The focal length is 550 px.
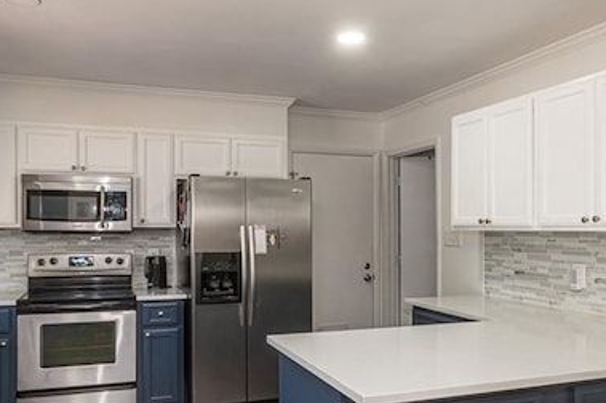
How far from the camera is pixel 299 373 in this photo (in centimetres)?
207

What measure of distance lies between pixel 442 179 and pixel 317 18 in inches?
78.2

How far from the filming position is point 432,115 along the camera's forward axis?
465 cm

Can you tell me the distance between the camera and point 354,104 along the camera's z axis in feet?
16.4

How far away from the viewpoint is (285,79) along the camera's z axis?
4118 millimetres

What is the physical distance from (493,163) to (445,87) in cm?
126

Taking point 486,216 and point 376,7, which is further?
point 486,216

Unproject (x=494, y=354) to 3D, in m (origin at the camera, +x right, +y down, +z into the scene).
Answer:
(0.71, 0.56, 2.02)

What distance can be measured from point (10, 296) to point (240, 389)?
1.72 m

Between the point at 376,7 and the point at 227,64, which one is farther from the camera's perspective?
the point at 227,64

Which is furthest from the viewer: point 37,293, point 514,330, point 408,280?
point 408,280

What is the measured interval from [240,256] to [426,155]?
224cm

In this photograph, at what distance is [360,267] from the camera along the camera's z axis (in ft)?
17.5

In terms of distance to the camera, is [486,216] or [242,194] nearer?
[486,216]

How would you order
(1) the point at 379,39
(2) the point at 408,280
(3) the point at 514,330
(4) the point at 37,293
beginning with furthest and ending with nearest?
(2) the point at 408,280, (4) the point at 37,293, (1) the point at 379,39, (3) the point at 514,330

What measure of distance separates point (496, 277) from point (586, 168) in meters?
1.34

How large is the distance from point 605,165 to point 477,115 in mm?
946

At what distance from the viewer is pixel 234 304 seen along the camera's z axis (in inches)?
158

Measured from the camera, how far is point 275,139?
4.72 m

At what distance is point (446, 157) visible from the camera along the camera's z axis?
14.6 feet

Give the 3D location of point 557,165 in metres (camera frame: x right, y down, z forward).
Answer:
(1.31, -0.18, 2.87)

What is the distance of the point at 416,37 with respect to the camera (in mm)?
3268

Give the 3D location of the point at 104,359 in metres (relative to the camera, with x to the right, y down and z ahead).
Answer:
(-1.36, 1.08, 3.75)
